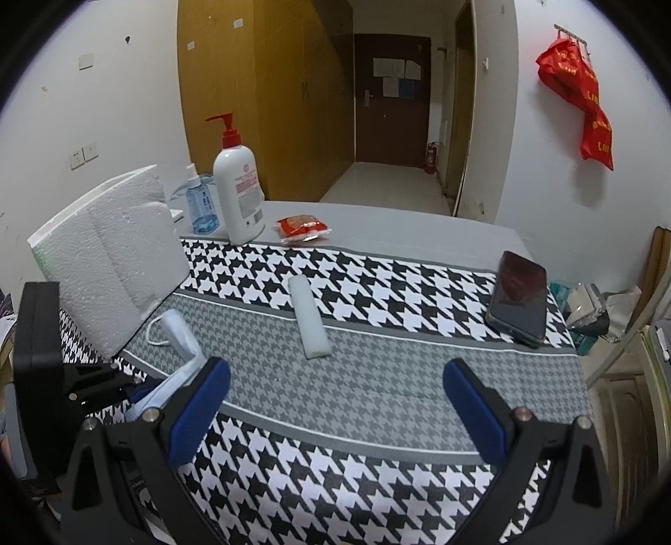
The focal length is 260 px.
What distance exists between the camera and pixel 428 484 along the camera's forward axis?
13.2 cm

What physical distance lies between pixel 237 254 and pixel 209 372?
29.1 centimetres

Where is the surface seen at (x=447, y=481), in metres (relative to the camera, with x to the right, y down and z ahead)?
(0.079, 0.140, 0.131)

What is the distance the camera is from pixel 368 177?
297.2 cm

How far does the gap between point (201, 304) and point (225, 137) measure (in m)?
0.226

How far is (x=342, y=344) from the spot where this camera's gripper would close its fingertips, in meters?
0.106

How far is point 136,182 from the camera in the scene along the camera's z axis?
202mm

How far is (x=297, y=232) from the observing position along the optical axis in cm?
35.0

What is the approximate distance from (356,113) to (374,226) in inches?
140.61

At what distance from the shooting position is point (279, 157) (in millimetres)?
1496

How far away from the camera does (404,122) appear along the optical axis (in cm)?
299.5

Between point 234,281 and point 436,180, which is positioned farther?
point 436,180

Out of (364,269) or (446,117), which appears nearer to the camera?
(364,269)

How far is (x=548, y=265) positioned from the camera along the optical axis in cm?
109.4

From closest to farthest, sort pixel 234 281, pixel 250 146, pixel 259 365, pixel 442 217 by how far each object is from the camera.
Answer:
pixel 259 365 < pixel 234 281 < pixel 442 217 < pixel 250 146

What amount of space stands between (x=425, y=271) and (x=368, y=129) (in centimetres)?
366.1

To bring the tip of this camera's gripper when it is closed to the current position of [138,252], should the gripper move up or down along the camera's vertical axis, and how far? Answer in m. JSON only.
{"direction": "up", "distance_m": 0.074}

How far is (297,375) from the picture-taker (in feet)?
0.683

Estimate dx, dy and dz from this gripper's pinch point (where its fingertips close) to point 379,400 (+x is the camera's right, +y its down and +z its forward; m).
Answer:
(0.033, 0.055, 0.059)

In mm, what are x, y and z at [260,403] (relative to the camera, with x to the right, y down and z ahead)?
(-61, 96, 187)

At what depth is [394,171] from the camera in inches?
126.91

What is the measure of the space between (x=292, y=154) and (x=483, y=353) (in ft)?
5.992

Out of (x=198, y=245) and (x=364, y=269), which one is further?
(x=198, y=245)

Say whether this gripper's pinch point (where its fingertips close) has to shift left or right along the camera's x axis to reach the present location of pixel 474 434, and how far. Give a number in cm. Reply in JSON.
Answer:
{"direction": "right", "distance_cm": 5.0}

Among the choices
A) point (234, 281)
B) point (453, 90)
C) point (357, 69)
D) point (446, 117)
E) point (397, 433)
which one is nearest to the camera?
point (397, 433)

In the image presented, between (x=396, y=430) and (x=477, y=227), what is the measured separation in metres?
0.380

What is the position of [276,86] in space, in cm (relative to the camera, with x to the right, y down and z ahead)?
(-36.7, -121.8, 120.1)
